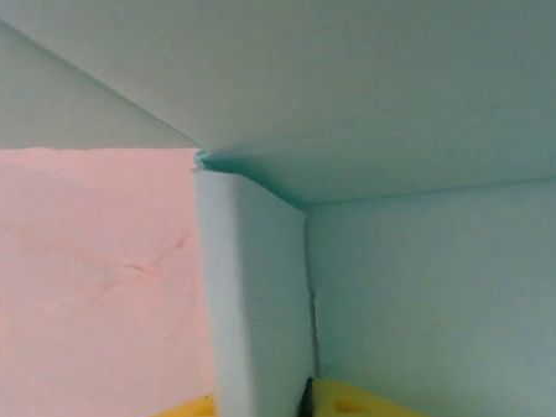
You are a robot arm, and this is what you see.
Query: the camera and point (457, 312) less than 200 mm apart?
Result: yes
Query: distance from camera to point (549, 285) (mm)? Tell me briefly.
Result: It's 81 mm away.
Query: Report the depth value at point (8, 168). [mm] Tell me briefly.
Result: Somewhere near 138 mm.
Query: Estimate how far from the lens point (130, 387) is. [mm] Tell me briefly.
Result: Maybe 112 mm.
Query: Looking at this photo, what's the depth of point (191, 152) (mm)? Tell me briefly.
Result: It's about 113 mm away.
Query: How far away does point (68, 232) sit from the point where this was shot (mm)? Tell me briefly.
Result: That's 126 mm.
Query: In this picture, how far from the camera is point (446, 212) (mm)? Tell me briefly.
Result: About 89 mm.
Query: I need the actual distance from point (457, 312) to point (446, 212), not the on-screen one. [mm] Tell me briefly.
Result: Roughly 18 mm in a straight line.
